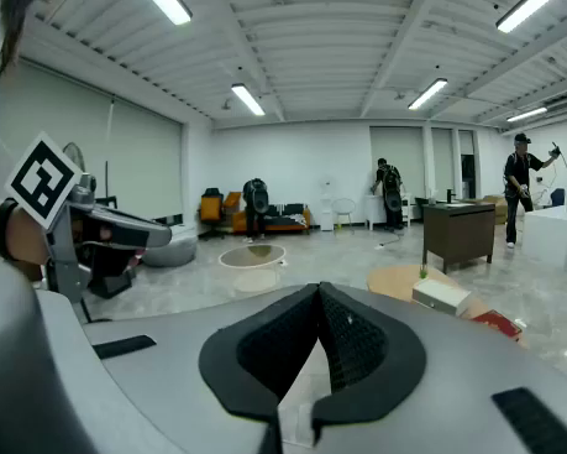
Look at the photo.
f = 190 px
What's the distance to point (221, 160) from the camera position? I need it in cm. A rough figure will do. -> Looking through the camera, point (221, 160) is about 455 centimeters away.
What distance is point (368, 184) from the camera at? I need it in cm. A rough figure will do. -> From the viewpoint of this photo, point (368, 184) is 401 centimeters away.
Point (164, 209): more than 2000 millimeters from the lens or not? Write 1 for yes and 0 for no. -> 1
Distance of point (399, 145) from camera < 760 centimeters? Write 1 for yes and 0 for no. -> 1
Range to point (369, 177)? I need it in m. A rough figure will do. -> From where the picture was taken, point (369, 177) is about 3.98 meters away.
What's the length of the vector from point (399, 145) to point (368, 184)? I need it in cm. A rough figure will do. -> Straight-line distance, point (399, 145) to point (368, 184): 137 centimeters.
